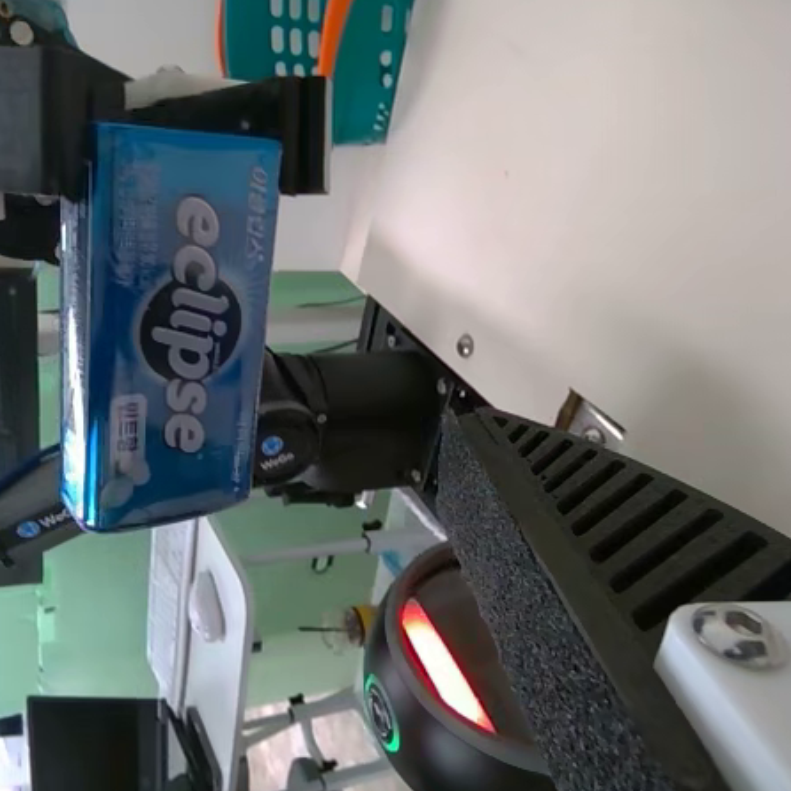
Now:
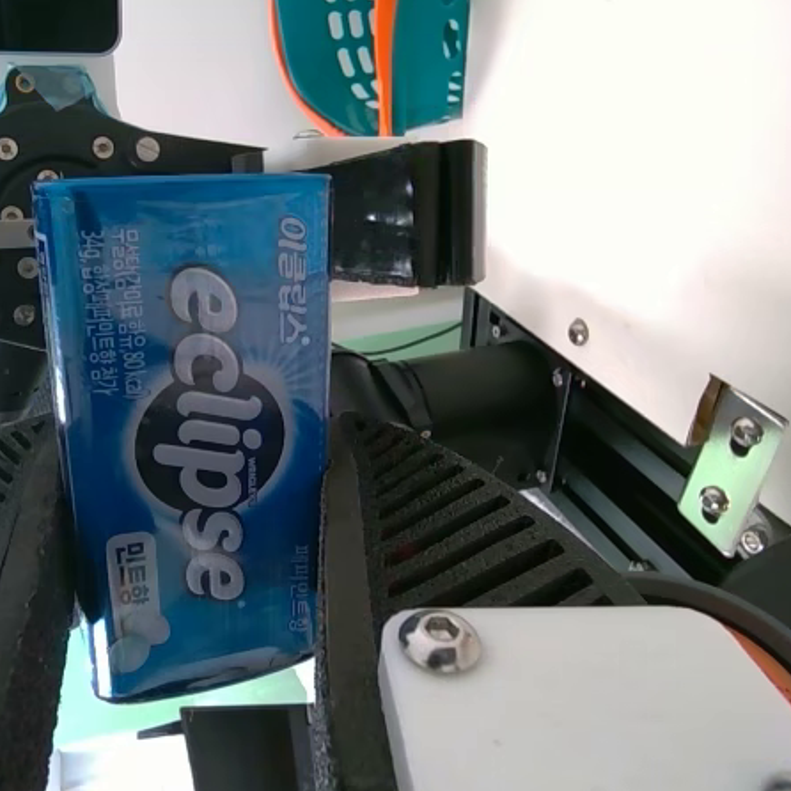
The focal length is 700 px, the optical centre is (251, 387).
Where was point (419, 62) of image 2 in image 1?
[355, 84]
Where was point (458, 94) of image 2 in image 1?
[384, 123]
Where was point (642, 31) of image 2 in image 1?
[549, 89]
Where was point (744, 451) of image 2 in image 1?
hidden
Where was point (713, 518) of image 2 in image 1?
hidden
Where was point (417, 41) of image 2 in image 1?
[356, 65]
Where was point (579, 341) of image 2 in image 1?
[464, 353]
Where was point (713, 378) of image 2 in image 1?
[572, 392]
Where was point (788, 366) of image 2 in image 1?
[631, 384]
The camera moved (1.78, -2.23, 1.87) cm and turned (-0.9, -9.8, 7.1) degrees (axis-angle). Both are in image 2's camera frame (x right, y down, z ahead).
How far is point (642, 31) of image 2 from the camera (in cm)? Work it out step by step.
Match in image 1: (549, 89)
Lens distortion: small
Corrected for the turn = (549, 89) rotated by (0.9, 9.8, -7.1) degrees = (660, 2)
Shift in y = 2 - 31 = -29 px
Pixels from centre = 2 - 387 = -385 px
Depth = (focal length × move down - pixels from centre × move ahead) / shift = (700 × (-2.23) - (-385) × 1.87) / (-29) = (-1561 - (-719.95)) / (-29) = -841.05 / (-29) = 29.0 cm
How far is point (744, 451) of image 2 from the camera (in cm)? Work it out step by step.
Match in image 1: hidden, so can't triangulate
Estimated depth ≈ 28.9 cm
